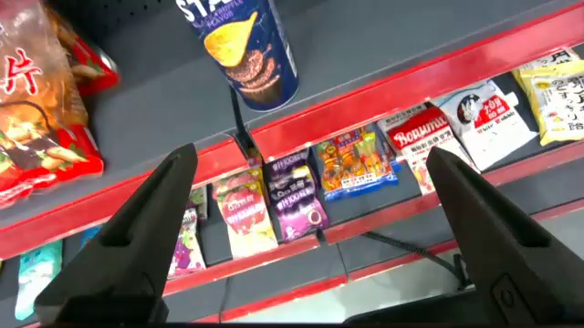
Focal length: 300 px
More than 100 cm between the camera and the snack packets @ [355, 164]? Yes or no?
No.
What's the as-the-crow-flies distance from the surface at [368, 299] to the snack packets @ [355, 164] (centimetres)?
It comes to 62.4 cm.
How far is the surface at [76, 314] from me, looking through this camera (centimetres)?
It's roughly 6.3 cm from the lens.
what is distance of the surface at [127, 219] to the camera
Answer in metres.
Depth: 0.084 m.
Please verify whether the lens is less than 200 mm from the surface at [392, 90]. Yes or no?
No.
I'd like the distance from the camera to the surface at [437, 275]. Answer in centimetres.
The camera is 102.3 cm from the surface at [437, 275].
